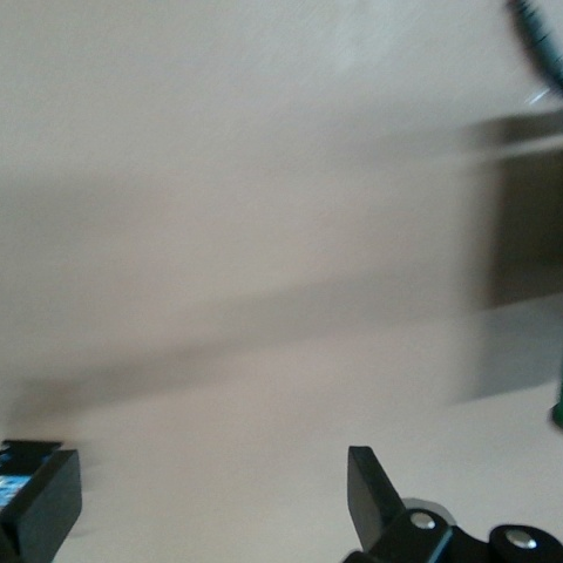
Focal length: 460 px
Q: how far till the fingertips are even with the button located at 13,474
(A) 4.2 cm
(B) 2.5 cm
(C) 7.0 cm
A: C
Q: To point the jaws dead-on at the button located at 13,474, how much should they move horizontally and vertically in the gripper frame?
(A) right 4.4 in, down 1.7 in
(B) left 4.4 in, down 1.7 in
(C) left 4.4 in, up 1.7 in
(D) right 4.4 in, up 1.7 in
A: B
